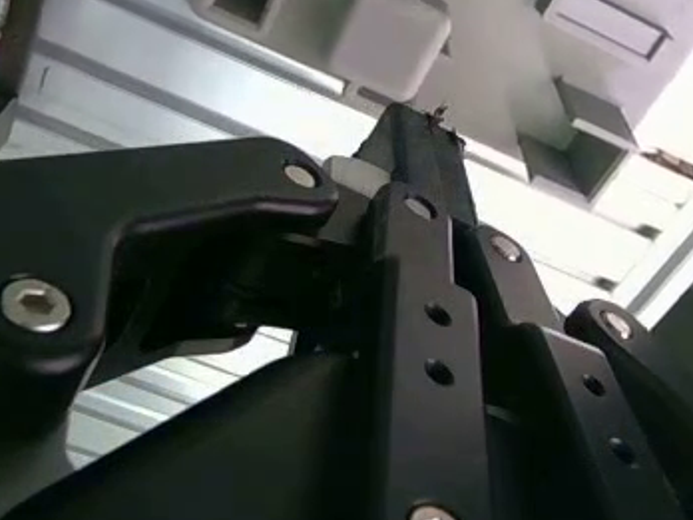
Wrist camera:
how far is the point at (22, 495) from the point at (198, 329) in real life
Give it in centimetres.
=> 4.0
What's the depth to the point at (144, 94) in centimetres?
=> 38.3
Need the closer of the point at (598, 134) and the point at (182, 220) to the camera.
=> point at (182, 220)
